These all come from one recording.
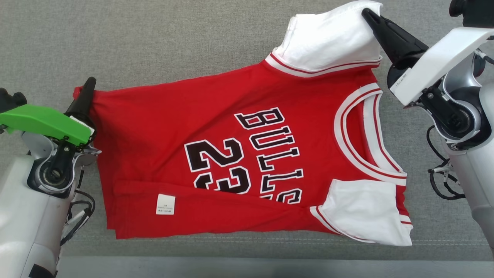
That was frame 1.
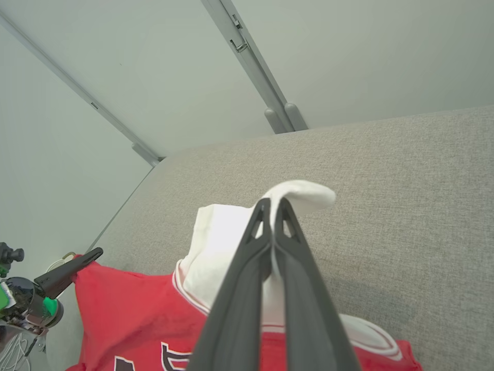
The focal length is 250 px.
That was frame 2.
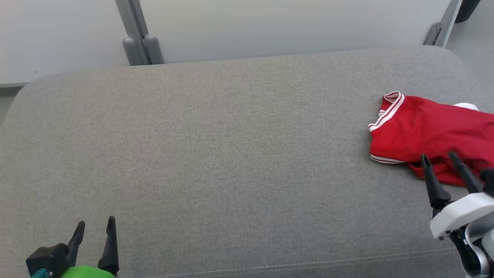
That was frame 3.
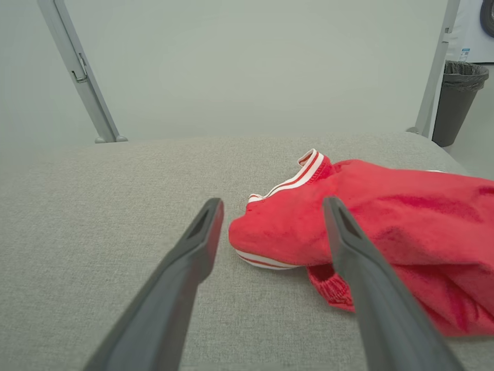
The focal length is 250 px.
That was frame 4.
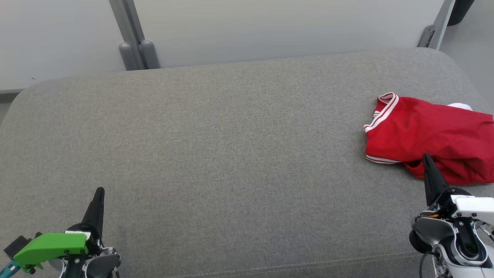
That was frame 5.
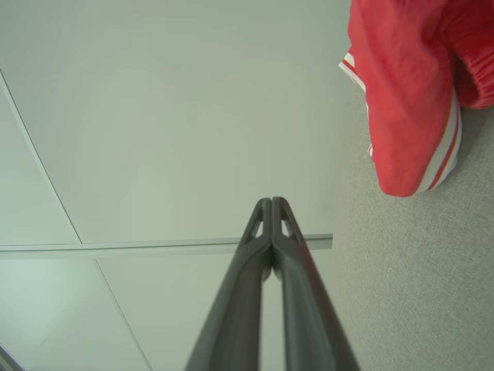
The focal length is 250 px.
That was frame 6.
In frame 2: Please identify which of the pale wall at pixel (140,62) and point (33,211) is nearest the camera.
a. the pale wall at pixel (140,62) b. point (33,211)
a
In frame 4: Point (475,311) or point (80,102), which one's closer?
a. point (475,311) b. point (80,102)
a
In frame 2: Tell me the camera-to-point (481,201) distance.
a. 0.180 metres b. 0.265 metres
a
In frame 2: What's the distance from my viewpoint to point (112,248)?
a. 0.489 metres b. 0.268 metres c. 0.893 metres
a
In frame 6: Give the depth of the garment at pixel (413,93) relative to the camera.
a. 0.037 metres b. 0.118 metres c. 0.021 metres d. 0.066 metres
b
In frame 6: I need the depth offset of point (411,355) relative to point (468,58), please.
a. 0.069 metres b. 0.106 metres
b
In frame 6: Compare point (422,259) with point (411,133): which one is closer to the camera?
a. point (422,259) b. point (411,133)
b
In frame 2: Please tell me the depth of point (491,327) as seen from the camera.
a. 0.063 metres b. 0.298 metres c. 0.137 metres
c
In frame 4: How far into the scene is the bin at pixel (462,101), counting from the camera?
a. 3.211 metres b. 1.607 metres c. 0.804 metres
c
